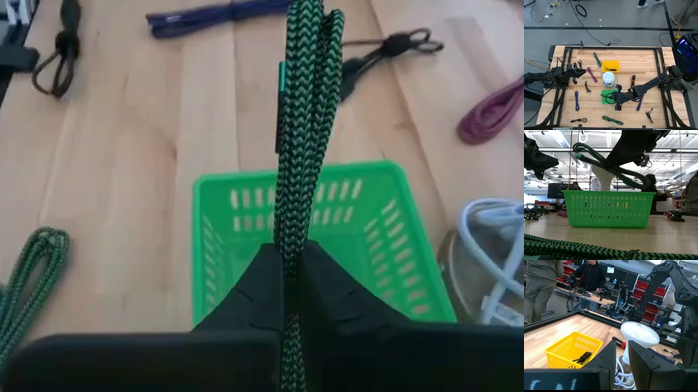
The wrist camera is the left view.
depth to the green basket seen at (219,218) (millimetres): 207
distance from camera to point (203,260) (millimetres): 170
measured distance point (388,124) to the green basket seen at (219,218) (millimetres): 156
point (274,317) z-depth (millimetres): 63
